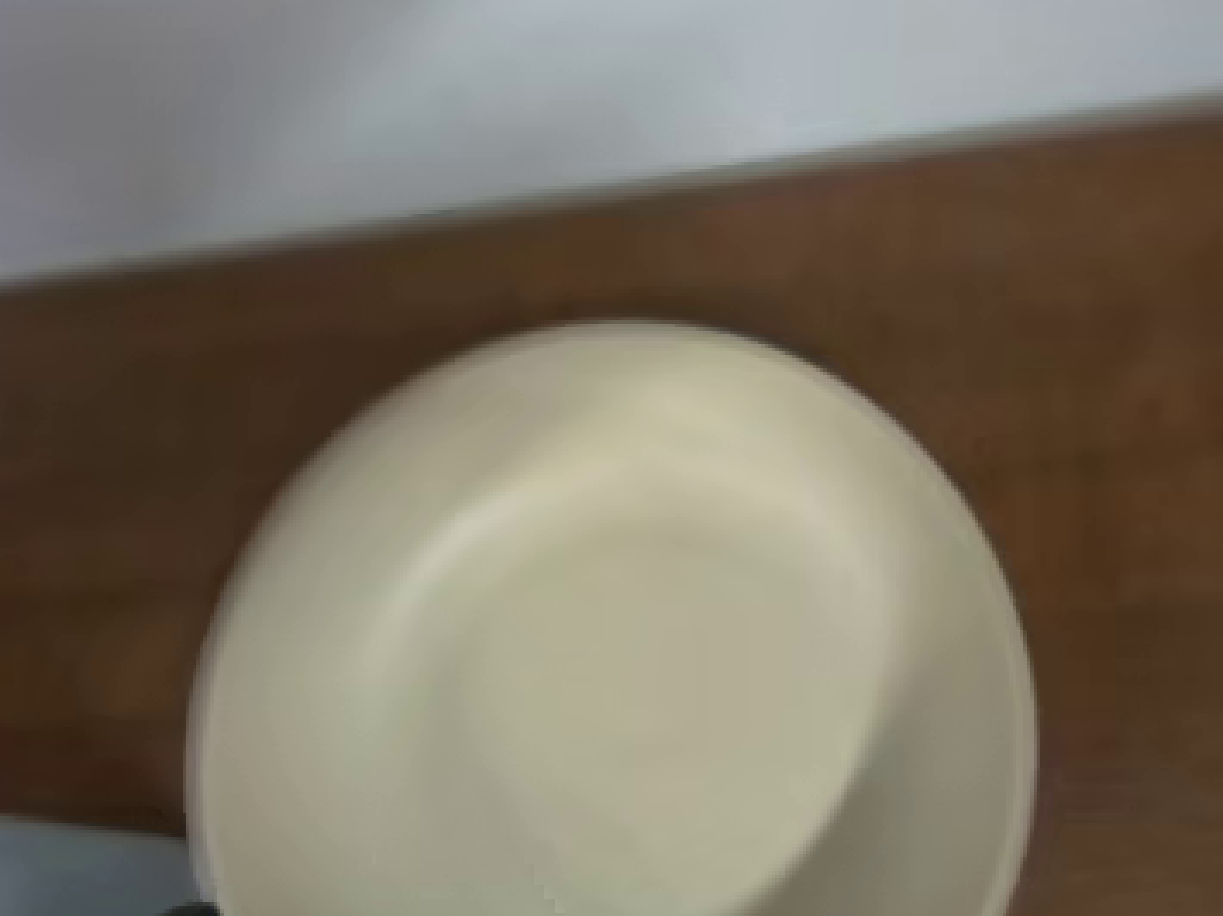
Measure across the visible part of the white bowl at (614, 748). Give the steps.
Physical span: about 21.0 cm
Edges: (191, 750), (1031, 750)
Apparent span = 1031 - 191 = 840 px
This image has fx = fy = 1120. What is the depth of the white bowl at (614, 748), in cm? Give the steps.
Distance from the camera = focal length * physical span / apparent span = 1120 * 21.0 / 840 = 28.0 cm
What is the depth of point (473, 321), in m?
0.344
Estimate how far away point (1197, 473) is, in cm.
30.7
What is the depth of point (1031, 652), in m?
0.301
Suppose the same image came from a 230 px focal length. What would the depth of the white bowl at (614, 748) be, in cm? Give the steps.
Distance from the camera = focal length * physical span / apparent span = 230 * 21.0 / 840 = 5.8 cm
